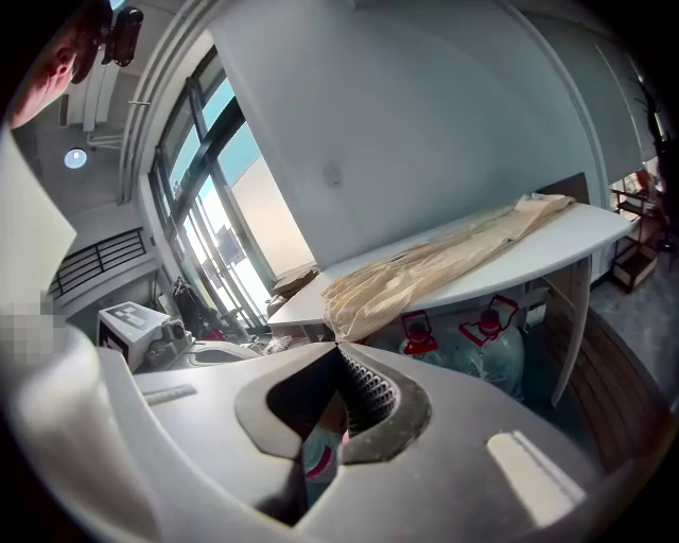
In camera coordinates, point 329,124 has a depth of 2.5 feet.
The camera depth at point 469,208 is 2.3 feet.
The vector from point 469,208 to point 208,228 has a length of 9.4 feet.
Between point 215,307 and point 246,212, the object deeper in the scene is point 215,307.
Seen from the camera, point 286,219 lies at a depth of 4.8 feet.
From the look of it, point 208,228 is 6.3 feet from the camera.
The real-world distance between point 246,212 and point 286,219 is approximately 1.9 feet.
